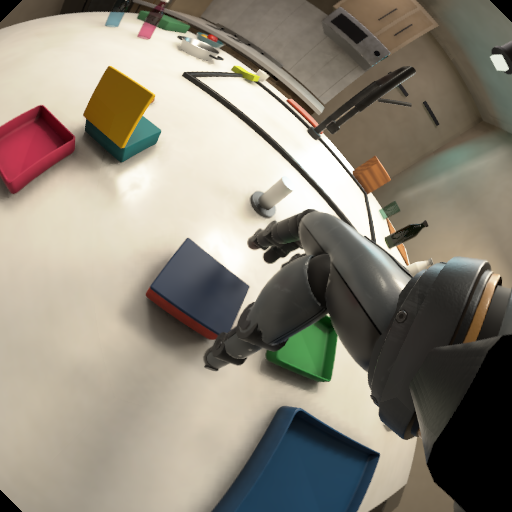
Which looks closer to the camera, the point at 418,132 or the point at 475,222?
the point at 475,222

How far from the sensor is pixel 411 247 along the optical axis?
6.040ft

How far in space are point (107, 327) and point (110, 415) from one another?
0.089 meters

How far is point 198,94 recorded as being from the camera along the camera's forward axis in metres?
0.420

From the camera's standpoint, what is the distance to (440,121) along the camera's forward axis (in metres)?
1.839

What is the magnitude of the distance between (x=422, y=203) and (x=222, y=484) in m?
3.003

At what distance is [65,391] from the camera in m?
0.103

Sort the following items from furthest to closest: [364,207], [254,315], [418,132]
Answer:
[418,132] > [364,207] > [254,315]

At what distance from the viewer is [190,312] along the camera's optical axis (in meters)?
0.182

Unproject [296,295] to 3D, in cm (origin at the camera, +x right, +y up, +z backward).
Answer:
(1.7, -1.7, -8.6)

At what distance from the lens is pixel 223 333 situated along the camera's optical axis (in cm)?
13.0

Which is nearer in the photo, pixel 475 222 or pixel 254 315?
pixel 254 315

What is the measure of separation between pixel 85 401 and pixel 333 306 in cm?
22.2

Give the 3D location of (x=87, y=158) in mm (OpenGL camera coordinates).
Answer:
(-228, 132, -195)

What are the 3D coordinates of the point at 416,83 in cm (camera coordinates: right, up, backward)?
(234.8, 252.4, -163.6)

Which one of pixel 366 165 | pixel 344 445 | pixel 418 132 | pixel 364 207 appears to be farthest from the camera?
pixel 418 132

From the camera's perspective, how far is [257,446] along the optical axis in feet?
0.605

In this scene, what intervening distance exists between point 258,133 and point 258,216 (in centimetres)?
30.2

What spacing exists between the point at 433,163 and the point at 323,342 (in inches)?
137.53

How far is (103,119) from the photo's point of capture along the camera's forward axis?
177 mm

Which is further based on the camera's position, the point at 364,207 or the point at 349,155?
the point at 349,155

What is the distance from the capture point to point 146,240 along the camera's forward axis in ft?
0.721

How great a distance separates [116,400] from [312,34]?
131.17 inches
